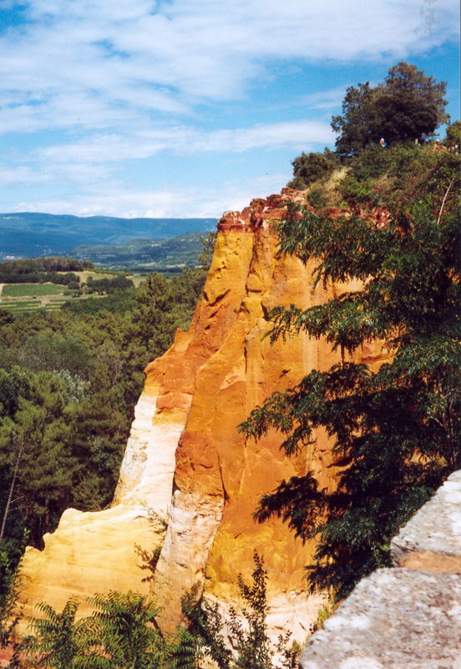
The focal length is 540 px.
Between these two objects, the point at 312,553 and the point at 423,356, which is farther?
the point at 312,553

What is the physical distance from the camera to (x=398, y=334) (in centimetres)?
768

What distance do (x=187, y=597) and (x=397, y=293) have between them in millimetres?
7268

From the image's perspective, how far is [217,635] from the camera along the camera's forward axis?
30.7 feet

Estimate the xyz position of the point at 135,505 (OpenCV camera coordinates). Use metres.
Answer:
(-2.89, 5.21, 16.36)

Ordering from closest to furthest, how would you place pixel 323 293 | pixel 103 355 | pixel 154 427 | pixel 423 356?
pixel 423 356 < pixel 323 293 < pixel 154 427 < pixel 103 355

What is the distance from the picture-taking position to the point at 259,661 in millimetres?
8250

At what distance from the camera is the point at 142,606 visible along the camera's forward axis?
431 inches

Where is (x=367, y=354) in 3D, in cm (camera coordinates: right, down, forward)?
(328, 47, 1287)

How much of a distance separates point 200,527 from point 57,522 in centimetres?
1878

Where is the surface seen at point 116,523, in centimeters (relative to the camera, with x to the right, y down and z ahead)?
(-323, 537, 1522)

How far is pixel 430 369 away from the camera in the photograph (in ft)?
20.1

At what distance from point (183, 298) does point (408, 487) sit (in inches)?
1569

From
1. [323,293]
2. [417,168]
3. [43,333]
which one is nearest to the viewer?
[323,293]

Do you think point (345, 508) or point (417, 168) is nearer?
point (345, 508)

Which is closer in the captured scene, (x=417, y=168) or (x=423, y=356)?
(x=423, y=356)

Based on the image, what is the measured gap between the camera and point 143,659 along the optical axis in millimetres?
8461

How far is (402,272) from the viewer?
6.86 meters

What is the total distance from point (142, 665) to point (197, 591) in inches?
106

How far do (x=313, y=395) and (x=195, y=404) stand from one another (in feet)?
14.5

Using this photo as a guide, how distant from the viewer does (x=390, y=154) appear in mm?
26547

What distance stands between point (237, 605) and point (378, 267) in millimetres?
6586

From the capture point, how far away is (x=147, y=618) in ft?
31.7
